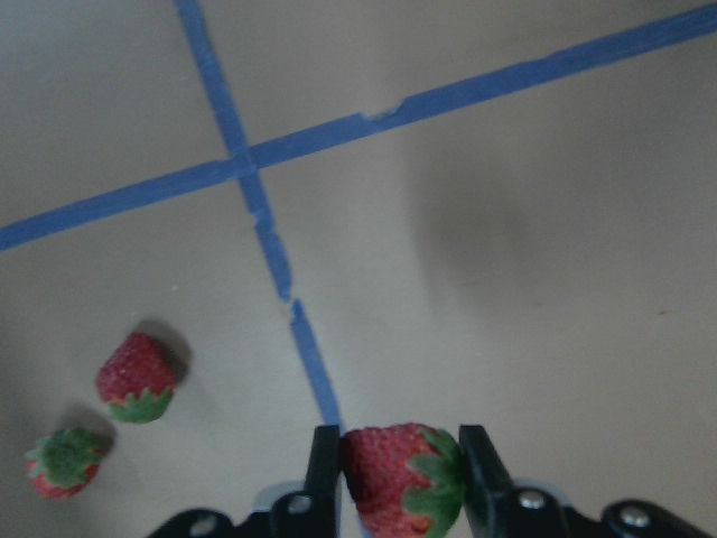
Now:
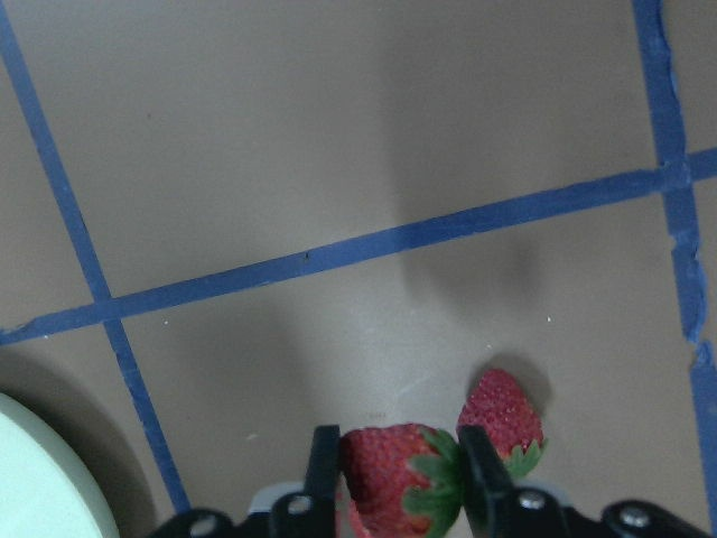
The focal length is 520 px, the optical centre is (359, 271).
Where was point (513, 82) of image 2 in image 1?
[105, 89]
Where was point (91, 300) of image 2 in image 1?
out of view
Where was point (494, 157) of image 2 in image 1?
[103, 153]
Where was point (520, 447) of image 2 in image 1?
[132, 394]
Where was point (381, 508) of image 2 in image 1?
moved
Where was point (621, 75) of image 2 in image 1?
[185, 82]
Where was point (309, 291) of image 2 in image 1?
out of view
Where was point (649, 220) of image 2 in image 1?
[231, 201]
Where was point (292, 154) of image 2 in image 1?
out of view
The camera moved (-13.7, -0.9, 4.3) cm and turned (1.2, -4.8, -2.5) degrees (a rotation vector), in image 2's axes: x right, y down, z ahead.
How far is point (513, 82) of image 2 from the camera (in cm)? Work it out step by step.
Same point in image 1: (105, 89)
Lens distortion: small
With the camera's turn undone = (105, 89) rotated by (-1.2, 4.8, 2.5) degrees = (166, 98)
Disparity in x = 166 - 513 = -347 px
Pixels from centre = 166 - 359 = -193 px
Depth = (focal length * move right - pixels from centre * move ahead) / disparity = (520 * (-13.7) - (-193) * 4.3) / (-347) = (-7124 - (-829.9)) / (-347) = -6294.1 / (-347) = 18.1 cm
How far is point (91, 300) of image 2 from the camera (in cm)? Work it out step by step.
Same point in image 1: out of view, so can't triangulate
Depth ≈ 23.7 cm
